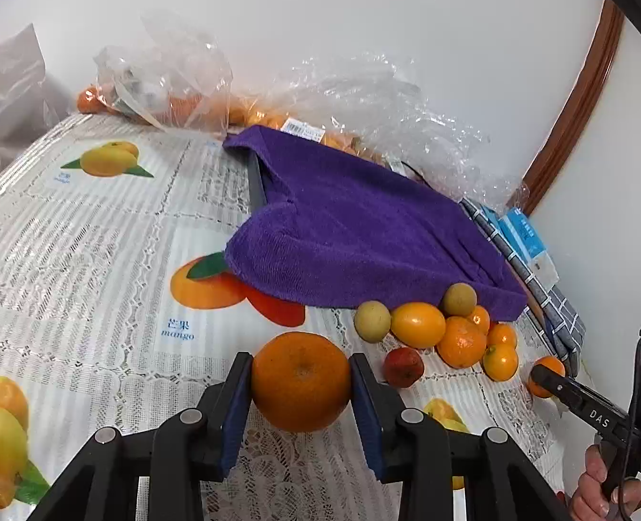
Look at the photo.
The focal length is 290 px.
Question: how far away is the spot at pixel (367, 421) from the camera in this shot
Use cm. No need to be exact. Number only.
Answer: 8

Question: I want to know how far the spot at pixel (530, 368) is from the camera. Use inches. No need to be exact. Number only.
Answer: 10

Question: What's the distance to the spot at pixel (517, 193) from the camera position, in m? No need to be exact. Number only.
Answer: 0.65

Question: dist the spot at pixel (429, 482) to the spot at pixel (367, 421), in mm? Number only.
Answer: 31

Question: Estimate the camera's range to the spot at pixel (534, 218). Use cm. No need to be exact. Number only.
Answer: 66

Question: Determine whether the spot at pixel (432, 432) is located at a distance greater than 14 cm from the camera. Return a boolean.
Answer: False

